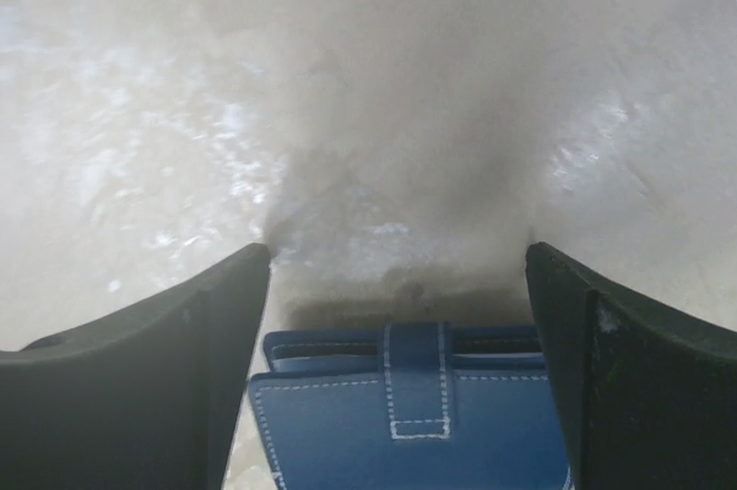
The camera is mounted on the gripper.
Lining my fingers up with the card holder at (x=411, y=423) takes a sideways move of 4 mm right.
